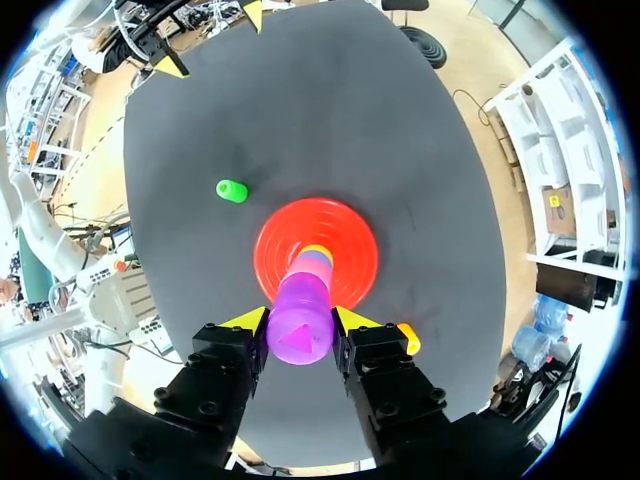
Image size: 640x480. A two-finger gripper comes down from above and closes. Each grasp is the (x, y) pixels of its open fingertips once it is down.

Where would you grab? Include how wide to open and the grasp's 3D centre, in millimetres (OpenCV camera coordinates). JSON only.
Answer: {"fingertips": [[229, 207], [240, 176]], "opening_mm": 46, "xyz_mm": [-102, -58, 280]}

